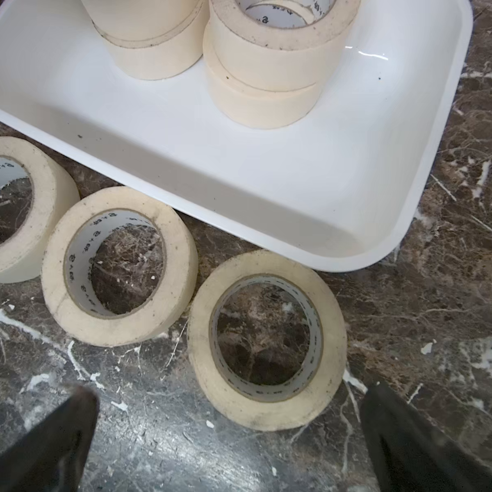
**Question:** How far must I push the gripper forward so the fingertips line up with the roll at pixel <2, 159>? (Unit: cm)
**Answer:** Approximately 18.2cm.

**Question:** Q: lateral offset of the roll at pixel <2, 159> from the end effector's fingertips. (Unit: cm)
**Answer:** Probably 20.3cm to the left.

